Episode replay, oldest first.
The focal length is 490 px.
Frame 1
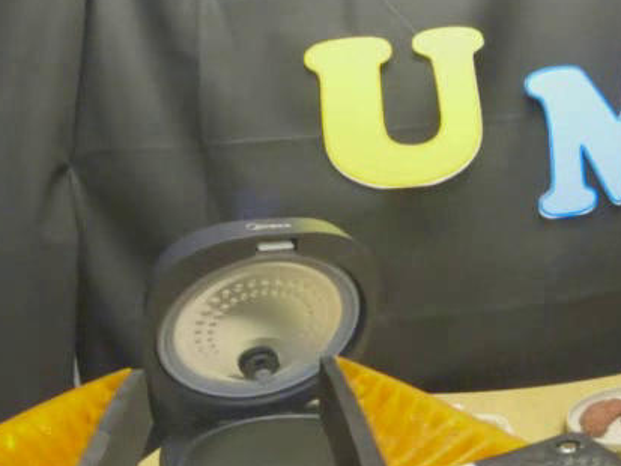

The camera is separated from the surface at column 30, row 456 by 4 inches.
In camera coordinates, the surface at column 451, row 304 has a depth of 36 inches.
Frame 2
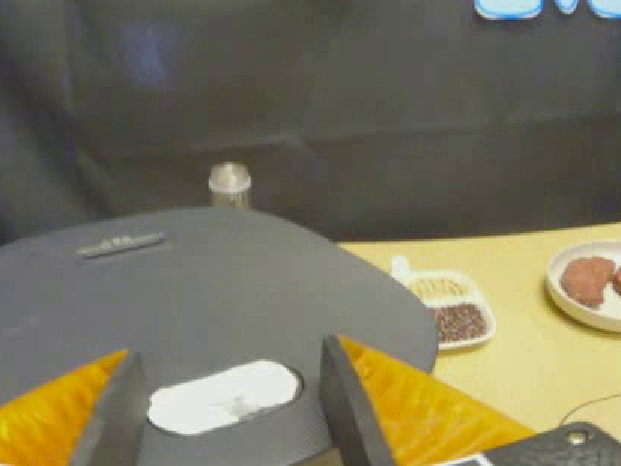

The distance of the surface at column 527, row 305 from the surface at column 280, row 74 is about 20 inches.
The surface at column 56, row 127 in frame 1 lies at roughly 37 inches from the camera.
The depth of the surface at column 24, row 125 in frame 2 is 27 inches.
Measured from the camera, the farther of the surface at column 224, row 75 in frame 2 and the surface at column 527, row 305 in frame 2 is the surface at column 224, row 75 in frame 2.
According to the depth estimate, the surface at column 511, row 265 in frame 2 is 24 inches from the camera.
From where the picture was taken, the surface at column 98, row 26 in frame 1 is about 38 inches away.
